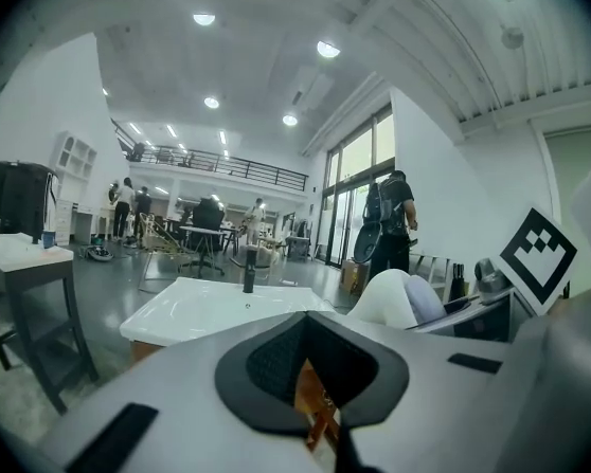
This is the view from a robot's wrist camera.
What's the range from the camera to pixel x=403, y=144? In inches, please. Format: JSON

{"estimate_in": 96}

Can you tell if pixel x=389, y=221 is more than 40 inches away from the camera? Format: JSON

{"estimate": true}

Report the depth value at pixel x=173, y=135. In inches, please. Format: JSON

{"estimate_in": 215}

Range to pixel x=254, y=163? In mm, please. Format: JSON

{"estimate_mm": 6110}

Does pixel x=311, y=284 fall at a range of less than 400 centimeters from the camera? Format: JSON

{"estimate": true}

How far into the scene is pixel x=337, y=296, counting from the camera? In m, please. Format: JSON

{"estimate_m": 2.11}

